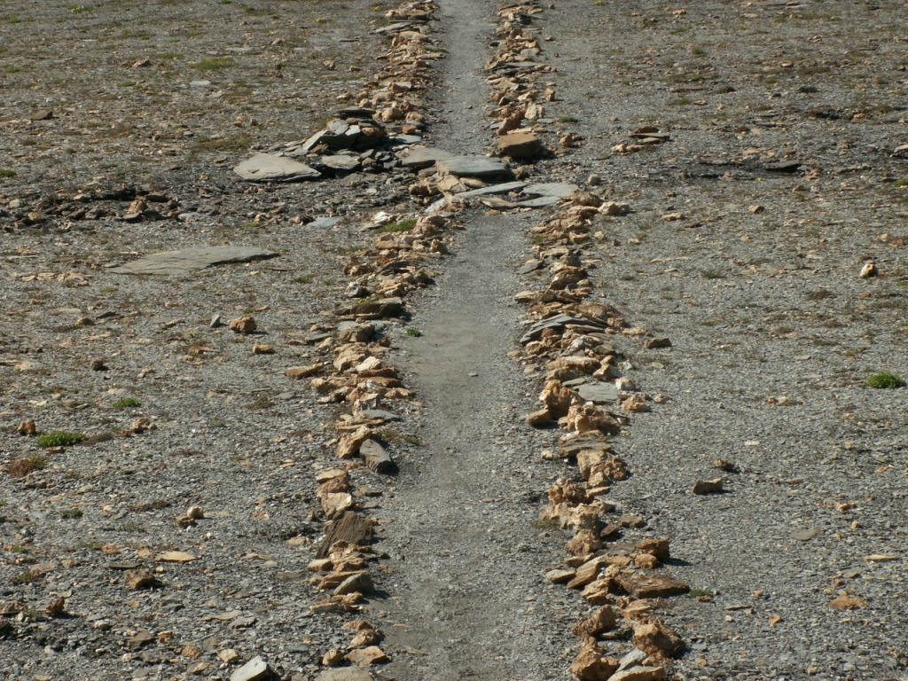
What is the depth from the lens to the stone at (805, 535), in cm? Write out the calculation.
Edge pixels: (791, 535), (819, 534)
True size parallel to the image plane ~ 13.4 cm
Size in the image = sqrt((819 - 791)**2 + (535 - 534)**2) = 28 px
Focal length ~ 3090 px
Distance = focal length * true size / size in the image = 3090 * 13.4 / 28 = 1478.8 cm
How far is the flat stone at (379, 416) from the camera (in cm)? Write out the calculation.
Edge pixels: (359, 413), (400, 419)
True size parallel to the image plane ~ 23.2 cm
Size in the image = sqrt((400 - 359)**2 + (419 - 413)**2) = 41 px
Distance = focal length * true size / size in the image = 3090 * 23.2 / 41 = 1748.5 cm
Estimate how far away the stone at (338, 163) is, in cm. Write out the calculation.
Edge pixels: (319, 163), (361, 163)
True size parallel to the image plane ~ 35.0 cm
Size in the image = 361 - 319 = 42 px
Distance = focal length * true size / size in the image = 3090 * 35.0 / 42 = 2575.0 cm
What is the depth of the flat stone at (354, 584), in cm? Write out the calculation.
Edge pixels: (333, 591), (374, 590)
True size parallel to the image plane ~ 18.5 cm
Size in the image = sqrt((374 - 333)**2 + (591 - 590)**2) = 41 px
Distance = focal length * true size / size in the image = 3090 * 18.5 / 41 = 1394.3 cm
